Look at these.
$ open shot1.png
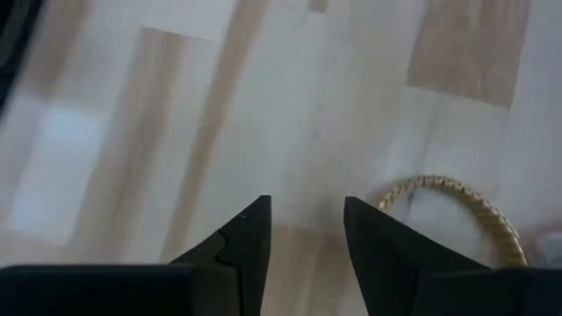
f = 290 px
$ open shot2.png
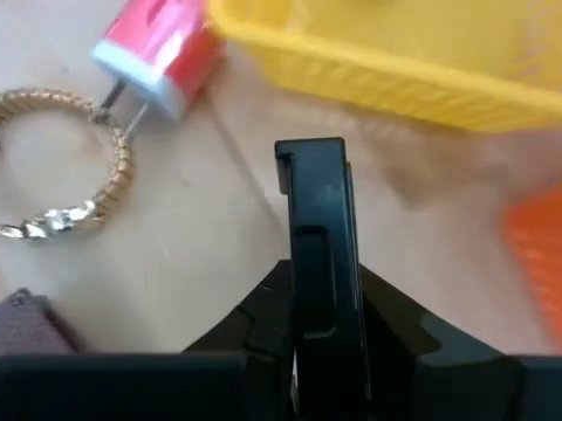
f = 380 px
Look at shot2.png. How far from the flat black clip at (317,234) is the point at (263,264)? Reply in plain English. It comes to 66 mm.
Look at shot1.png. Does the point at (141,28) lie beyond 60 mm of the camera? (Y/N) Y
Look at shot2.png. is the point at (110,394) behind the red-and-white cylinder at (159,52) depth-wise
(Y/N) N
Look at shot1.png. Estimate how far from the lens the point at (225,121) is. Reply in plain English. Around 133 mm.
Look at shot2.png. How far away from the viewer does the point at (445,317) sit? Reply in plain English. Depth: 138 mm.
